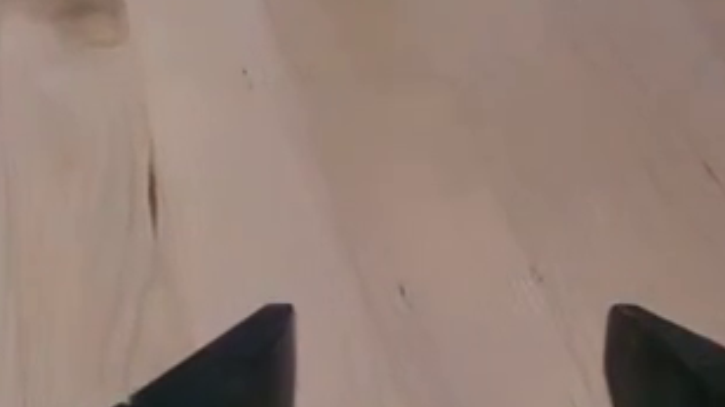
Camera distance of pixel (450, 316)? 20.7 centimeters.
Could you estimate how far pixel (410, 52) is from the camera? 25.9 centimeters.
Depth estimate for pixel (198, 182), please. 23.5 centimeters.
